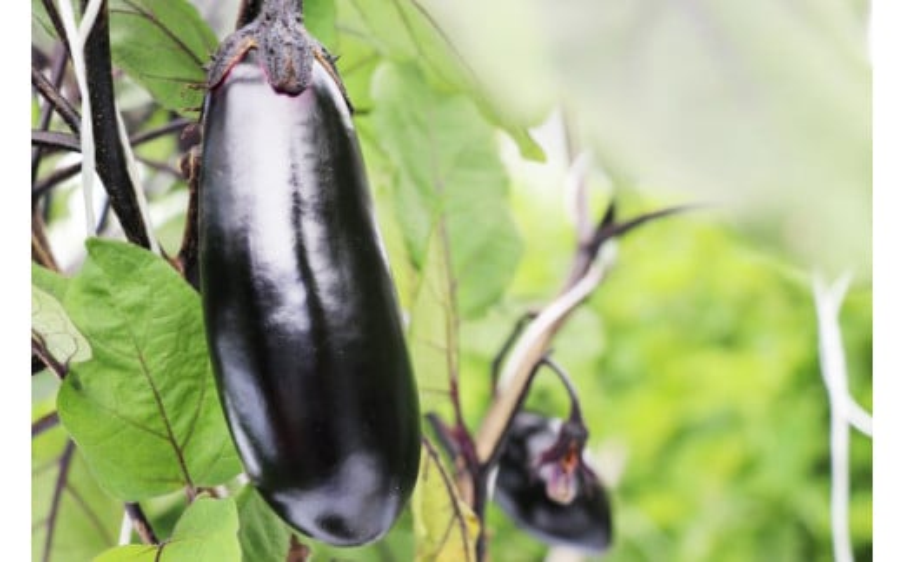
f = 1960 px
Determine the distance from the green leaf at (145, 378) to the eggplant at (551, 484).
0.246m.
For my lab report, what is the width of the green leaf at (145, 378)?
0.064m.
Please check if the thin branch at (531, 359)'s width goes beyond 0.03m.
Nope.
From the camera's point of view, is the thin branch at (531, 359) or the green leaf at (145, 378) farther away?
The thin branch.
